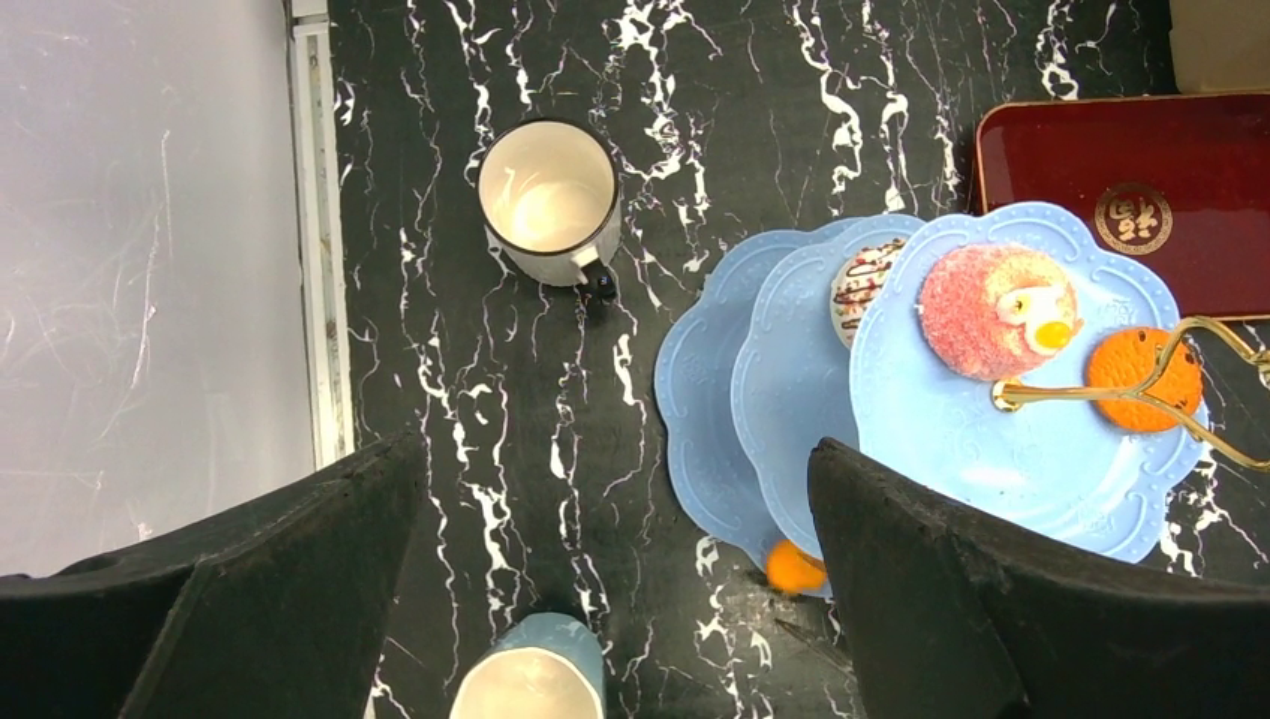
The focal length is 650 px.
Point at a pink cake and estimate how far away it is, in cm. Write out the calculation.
Position in the image: (998, 292)
Edge pixels: (967, 248), (1028, 371)
Span in pixels = √((1028 − 967)² + (371 − 248)²) = 137 px
Real span ≈ 5.2 cm
Distance from the camera = focal length × real span / span in pixels = 650 × 5.2 / 137 = 24.7 cm
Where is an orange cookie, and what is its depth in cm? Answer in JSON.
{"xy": [1122, 360], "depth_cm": 26.4}
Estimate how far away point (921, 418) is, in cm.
26.1
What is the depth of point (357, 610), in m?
0.113
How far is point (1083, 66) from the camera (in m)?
0.492
